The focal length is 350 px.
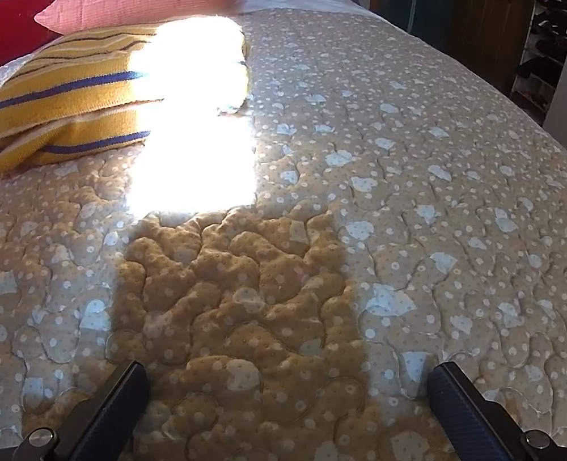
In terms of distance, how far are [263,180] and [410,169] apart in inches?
3.27

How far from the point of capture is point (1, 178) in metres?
0.188

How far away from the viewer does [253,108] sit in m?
0.243

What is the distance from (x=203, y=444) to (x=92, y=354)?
0.052 m

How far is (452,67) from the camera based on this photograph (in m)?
0.383

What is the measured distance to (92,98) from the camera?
0.173m

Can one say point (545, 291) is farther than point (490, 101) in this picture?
No

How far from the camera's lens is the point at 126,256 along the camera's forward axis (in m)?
0.139

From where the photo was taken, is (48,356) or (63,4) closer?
(48,356)

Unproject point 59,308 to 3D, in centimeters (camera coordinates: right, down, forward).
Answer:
(-9.1, 2.9, 11.7)

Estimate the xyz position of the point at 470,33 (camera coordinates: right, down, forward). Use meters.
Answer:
(1.502, -1.655, 2.223)

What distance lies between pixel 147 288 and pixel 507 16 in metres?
2.779

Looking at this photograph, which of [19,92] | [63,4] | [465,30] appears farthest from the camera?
[465,30]

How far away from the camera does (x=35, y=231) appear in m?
0.147

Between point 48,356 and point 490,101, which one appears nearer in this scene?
point 48,356

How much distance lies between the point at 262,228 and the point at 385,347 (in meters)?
0.073

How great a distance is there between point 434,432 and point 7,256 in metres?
0.199

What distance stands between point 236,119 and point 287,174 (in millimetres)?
75

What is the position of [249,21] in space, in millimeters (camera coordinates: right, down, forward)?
(-58, -355, 510)

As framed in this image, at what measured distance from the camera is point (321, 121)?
0.748ft

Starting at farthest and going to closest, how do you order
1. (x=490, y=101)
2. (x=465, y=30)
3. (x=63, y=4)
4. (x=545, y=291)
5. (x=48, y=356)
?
(x=465, y=30)
(x=63, y=4)
(x=490, y=101)
(x=545, y=291)
(x=48, y=356)

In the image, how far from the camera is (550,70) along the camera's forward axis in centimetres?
142.7

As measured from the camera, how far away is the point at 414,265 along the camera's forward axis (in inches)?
5.43
